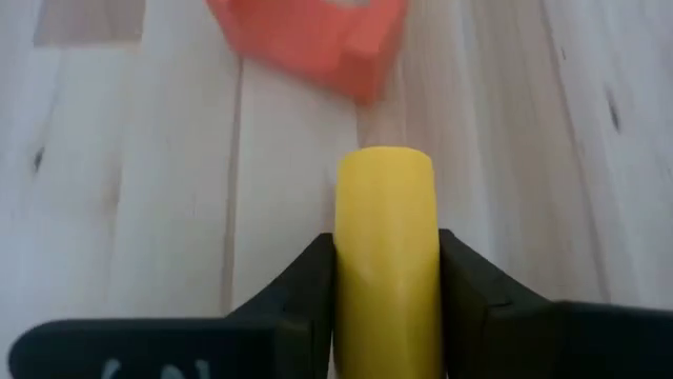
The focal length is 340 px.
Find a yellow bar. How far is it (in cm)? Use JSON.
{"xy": [385, 253], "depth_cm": 8.3}
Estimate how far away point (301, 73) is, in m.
0.120
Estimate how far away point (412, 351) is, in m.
0.078
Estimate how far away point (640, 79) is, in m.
0.117
